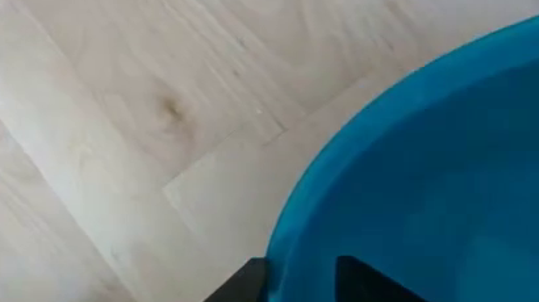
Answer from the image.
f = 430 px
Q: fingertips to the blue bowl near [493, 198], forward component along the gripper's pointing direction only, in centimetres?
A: About 2.2 centimetres
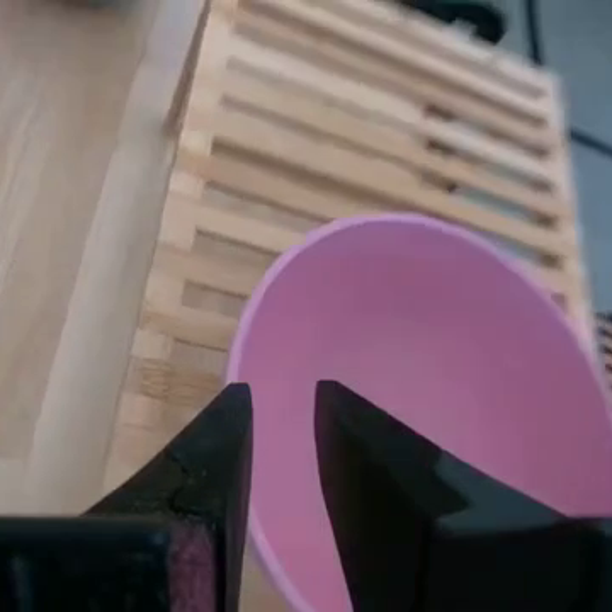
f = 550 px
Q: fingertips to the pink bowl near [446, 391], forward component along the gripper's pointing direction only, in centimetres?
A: About 11.0 centimetres
